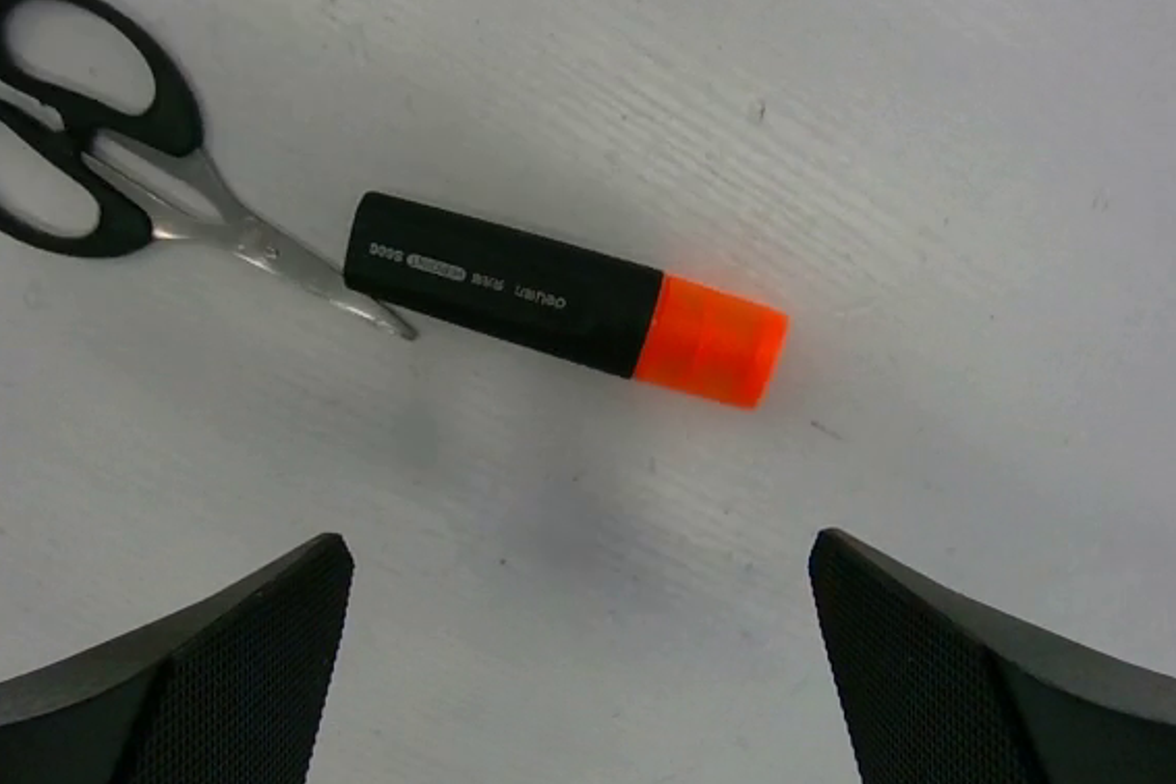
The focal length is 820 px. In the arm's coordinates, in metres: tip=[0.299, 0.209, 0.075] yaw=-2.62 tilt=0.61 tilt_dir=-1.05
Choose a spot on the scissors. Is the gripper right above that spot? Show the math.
Scissors: at (140, 216)
Going straight down, the gripper lands at: (582, 427)
Offset right in the image ≈ -0.106 m
Offset up in the image ≈ 0.054 m
Image right, in the arm's axes = (cos(yaw), sin(yaw)) = (cos(-2.62), sin(-2.62)) = (-0.867, -0.498)
Image up, in the arm's axes = (-sin(yaw), cos(yaw)) = (0.498, -0.867)
Move = offset right × image right + offset up × image up = -0.106 × (-0.867, -0.498) + 0.054 × (0.498, -0.867) = (0.119, 0.006) m
Goal = tip + move = (0.299, 0.209) + (0.119, 0.006) = (0.418, 0.215) m
Length of the move = √(0.119² + 0.006²) = 0.119 m
Lined up (within 0.02 m)? 0.119 ≥ 0.02, so no
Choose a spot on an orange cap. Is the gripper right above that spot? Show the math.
Orange cap: at (710, 343)
Going straight down, the gripper lands at: (582, 427)
Offset right in the image ≈ 0.030 m
Offset up in the image ≈ 0.024 m
Image right, in the arm's axes = (cos(yaw), sin(yaw)) = (cos(-2.62), sin(-2.62)) = (-0.867, -0.498)
Image up, in the arm's axes = (-sin(yaw), cos(yaw)) = (0.498, -0.867)
Move = offset right × image right + offset up × image up = 0.030 × (-0.867, -0.498) + 0.024 × (0.498, -0.867) = (-0.014, -0.036) m
Goal = tip + move = (0.299, 0.209) + (-0.014, -0.036) = (0.285, 0.173) m
Length of the move = √((-0.014)² + (-0.036)²) = 0.039 m
Lined up (within 0.02 m)? 0.039 ≥ 0.02, so no
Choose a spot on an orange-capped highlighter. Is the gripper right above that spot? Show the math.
Orange-capped highlighter: at (581, 305)
Going straight down, the gripper lands at: (582, 427)
Offset right in the image ≈ 0.000 m
Offset up in the image ≈ 0.034 m
Image right, in the arm's axes = (cos(yaw), sin(yaw)) = (cos(-2.62), sin(-2.62)) = (-0.867, -0.498)
Image up, in the arm's axes = (-sin(yaw), cos(yaw)) = (0.498, -0.867)
Move = offset right × image right + offset up × image up = 0.000 × (-0.867, -0.498) + 0.034 × (0.498, -0.867) = (0.017, -0.029) m
Goal = tip + move = (0.299, 0.209) + (0.017, -0.029) = (0.316, 0.180) m
Length of the move = √(0.017² + (-0.029)²) = 0.034 m
Lined up (within 0.02 m)? 0.034 ≥ 0.02, so no
